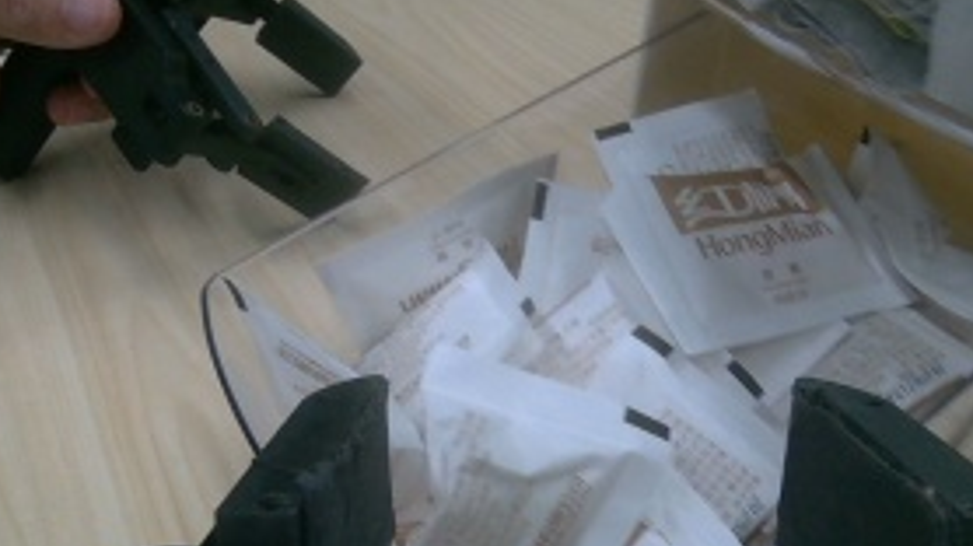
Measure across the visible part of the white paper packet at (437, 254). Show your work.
Actual span: about 5.6 cm
Edge pixels: (339, 307), (530, 205)
Apparent span = sqrt((530 - 339)^2 + (307 - 205)^2) = 217 px
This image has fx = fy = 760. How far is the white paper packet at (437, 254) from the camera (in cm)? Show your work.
Distance = focal length * actual span / apparent span = 760 * 5.6 / 217 = 19.6 cm
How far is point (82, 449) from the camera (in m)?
0.206
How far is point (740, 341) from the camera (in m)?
0.166
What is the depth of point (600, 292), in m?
0.177
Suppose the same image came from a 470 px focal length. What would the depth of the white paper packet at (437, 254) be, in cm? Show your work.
Distance = focal length * actual span / apparent span = 470 * 5.6 / 217 = 12.1 cm
